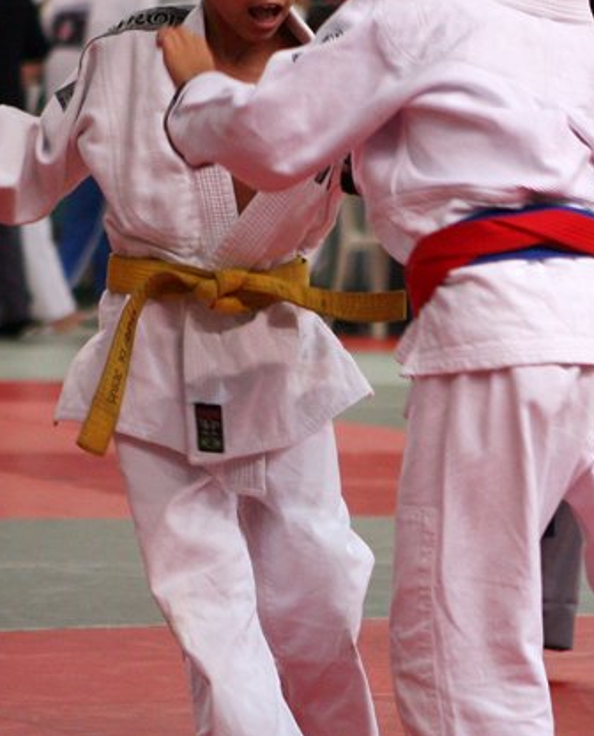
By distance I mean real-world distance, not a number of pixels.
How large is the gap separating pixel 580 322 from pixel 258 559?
712 millimetres

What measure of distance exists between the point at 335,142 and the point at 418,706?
735mm

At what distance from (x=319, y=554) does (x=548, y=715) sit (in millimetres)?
565

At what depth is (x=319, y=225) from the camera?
3.75 m

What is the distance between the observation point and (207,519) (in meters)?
3.64

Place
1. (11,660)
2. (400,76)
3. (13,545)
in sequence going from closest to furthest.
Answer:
(400,76) → (11,660) → (13,545)

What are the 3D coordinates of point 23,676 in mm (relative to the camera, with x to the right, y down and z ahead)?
(-541, 612, 5000)

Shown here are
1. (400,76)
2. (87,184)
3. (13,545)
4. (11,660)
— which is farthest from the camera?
(87,184)

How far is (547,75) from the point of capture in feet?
10.8

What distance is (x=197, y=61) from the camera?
3.49 metres

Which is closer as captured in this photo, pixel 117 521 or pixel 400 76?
pixel 400 76

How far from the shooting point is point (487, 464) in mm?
3232

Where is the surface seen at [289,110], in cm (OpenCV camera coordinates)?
(-1, -33, 322)

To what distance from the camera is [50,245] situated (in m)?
13.5

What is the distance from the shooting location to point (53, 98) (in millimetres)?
3770

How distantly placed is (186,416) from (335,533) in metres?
0.29

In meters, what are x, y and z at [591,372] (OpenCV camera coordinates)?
(0.39, 0.01, 3.30)

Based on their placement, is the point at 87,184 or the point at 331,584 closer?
the point at 331,584

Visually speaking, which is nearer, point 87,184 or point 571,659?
point 571,659

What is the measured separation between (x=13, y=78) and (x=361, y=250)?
2810mm

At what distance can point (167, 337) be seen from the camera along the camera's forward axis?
3.70 metres

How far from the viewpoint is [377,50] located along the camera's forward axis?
3.23 meters

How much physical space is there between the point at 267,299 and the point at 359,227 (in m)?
10.6
